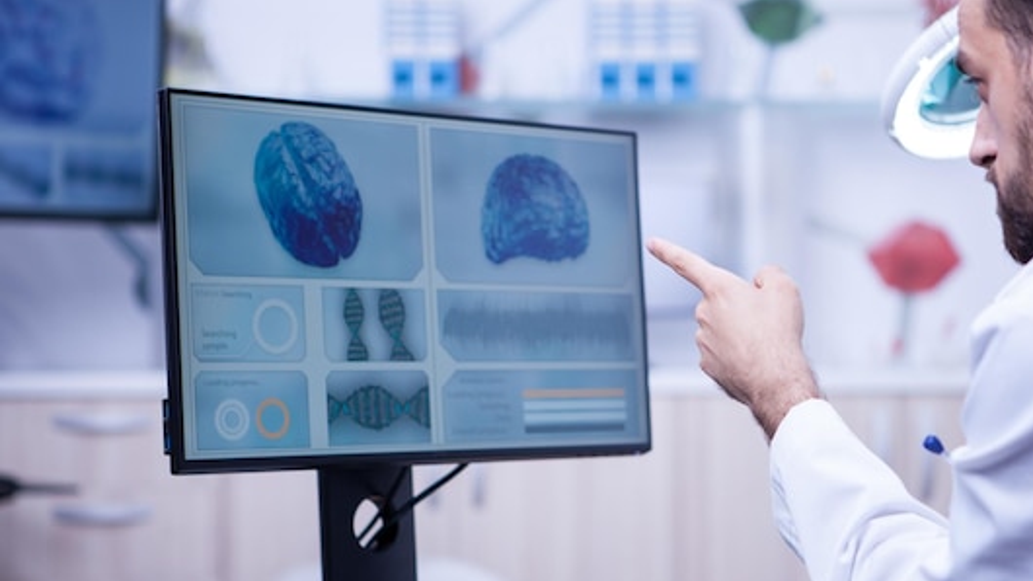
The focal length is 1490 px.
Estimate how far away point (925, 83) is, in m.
1.440
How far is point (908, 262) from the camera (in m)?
3.586
